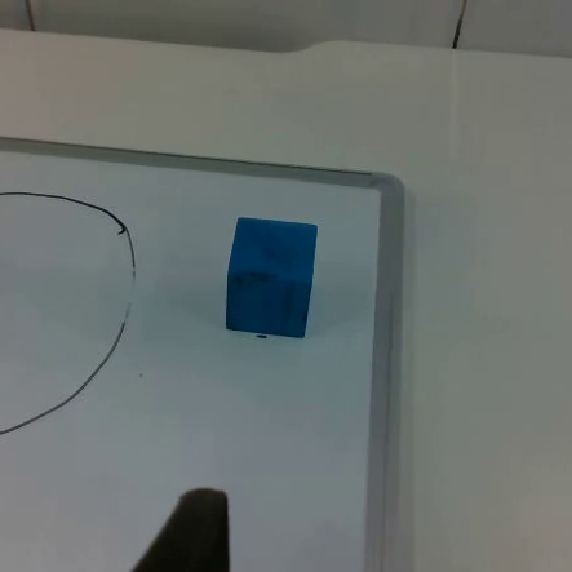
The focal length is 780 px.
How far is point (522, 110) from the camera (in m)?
0.646
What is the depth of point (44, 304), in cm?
49.6
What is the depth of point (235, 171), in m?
0.585
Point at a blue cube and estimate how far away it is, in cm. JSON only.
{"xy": [270, 276], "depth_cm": 44.5}
